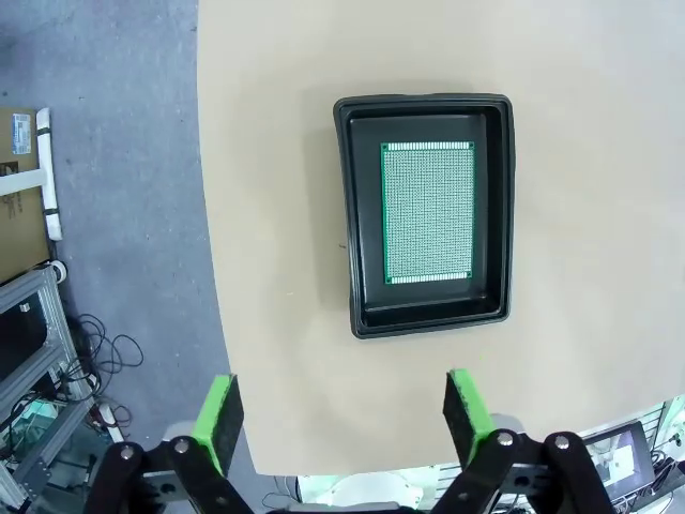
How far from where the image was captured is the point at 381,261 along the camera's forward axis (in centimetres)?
32.6

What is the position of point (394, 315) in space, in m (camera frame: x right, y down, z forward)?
(0.044, 0.047, 0.329)

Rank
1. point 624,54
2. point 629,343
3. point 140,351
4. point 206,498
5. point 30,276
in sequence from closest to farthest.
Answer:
point 206,498 < point 624,54 < point 629,343 < point 30,276 < point 140,351

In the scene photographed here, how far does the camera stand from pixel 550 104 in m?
0.291

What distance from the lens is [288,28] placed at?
268 mm

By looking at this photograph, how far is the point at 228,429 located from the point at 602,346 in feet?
1.396

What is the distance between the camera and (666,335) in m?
0.377

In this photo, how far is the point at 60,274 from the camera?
3.893 ft

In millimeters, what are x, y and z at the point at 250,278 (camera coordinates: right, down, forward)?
(-80, 15, 330)

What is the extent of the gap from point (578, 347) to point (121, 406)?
1724 mm

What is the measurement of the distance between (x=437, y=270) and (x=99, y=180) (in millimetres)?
1258

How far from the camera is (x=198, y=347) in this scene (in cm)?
133.8

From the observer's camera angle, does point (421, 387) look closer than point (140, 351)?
Yes

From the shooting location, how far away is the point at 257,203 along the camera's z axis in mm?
310

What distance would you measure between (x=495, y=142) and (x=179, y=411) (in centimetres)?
158.6

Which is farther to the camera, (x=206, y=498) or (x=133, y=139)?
(x=133, y=139)

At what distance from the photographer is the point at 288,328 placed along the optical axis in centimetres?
34.5

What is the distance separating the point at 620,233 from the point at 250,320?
0.384 metres

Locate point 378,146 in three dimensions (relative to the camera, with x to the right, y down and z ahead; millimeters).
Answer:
(28, -92, 298)

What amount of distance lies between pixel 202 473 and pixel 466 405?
0.269 ft

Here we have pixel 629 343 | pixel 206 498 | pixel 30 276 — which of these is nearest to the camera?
pixel 206 498

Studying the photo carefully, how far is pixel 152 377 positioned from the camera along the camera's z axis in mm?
1379

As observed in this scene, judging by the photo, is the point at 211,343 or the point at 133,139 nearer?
the point at 133,139
